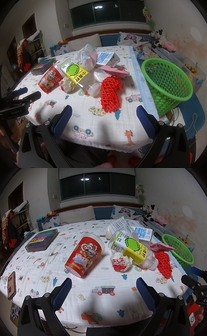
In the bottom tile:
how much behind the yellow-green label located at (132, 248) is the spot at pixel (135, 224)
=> roughly 14.0 in
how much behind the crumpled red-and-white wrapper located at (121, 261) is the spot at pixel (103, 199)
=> roughly 56.9 in
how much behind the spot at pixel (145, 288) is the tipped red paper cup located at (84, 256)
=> roughly 4.9 in
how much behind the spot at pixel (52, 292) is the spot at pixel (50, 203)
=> roughly 41.3 in
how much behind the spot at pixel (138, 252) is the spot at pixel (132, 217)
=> roughly 38.5 in
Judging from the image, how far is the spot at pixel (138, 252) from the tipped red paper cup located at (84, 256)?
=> roughly 5.6 in
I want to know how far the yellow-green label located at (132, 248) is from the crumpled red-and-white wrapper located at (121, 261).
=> roughly 1.8 in
